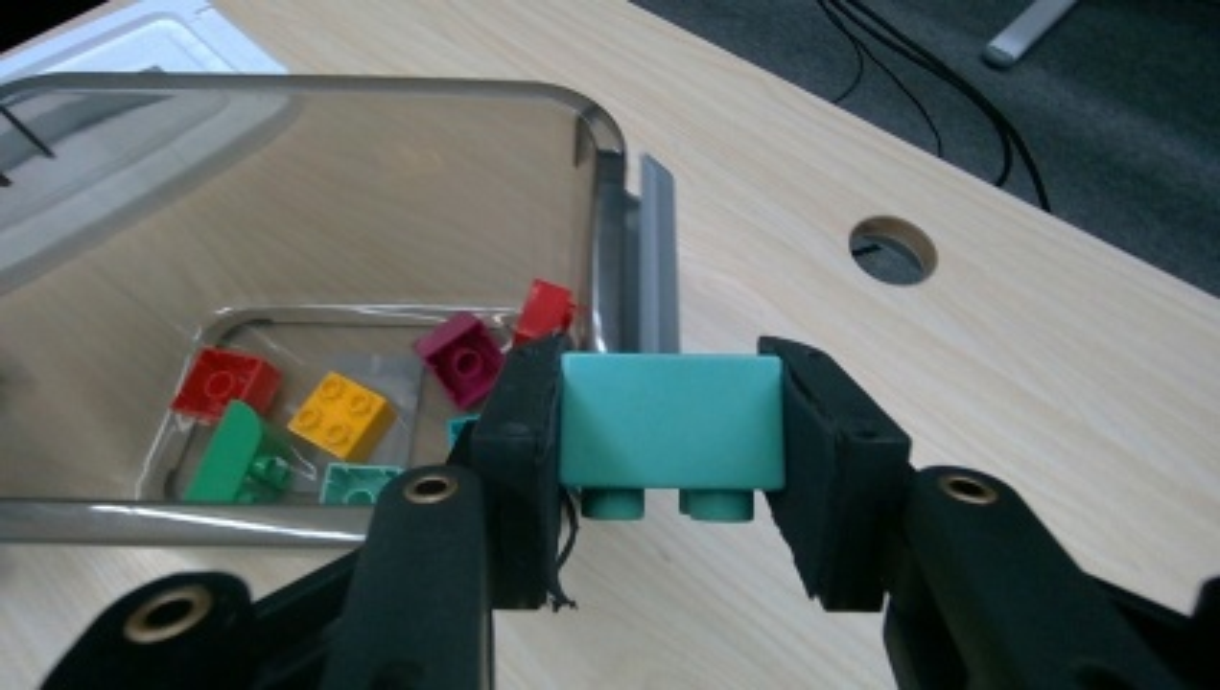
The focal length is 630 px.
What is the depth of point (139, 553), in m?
0.273
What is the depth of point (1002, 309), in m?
0.340
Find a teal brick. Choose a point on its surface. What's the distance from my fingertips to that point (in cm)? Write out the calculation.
Where the fingertips would meet: pixel (658, 381), depth ~ 11.2 cm
Teal brick: pixel (668, 421), depth ~ 8.8 cm
Ahead = object depth - fingertip depth = 8.8 - 11.2 = -2.4 cm
Right of the fingertips ~ 0.0 cm
Down from the fingertips ~ 0.4 cm
Straight-line distance = sqrt(ahead**2 + right**2 + down**2) = sqrt((-2.4)**2 + 0.0**2 + 0.4**2) = 2.4 cm
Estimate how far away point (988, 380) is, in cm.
31.9
